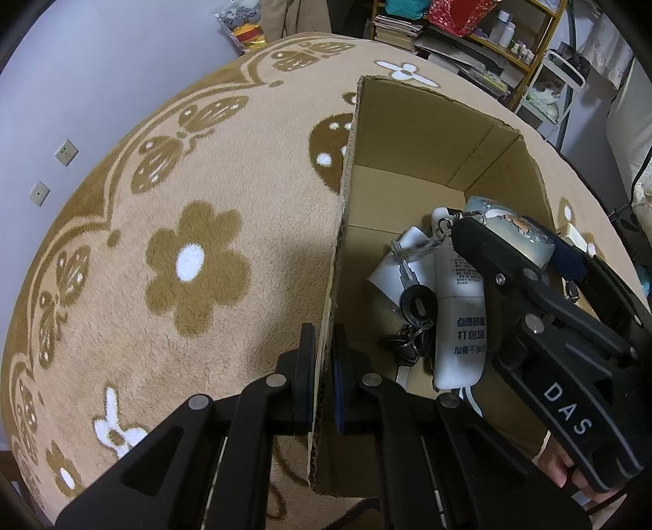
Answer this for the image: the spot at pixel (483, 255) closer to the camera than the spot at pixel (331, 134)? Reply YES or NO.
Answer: YES.
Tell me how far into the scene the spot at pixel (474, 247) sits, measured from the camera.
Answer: About 97 millimetres.
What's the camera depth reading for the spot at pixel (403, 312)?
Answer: About 172 millimetres.
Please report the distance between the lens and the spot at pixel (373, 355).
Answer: About 187 millimetres.
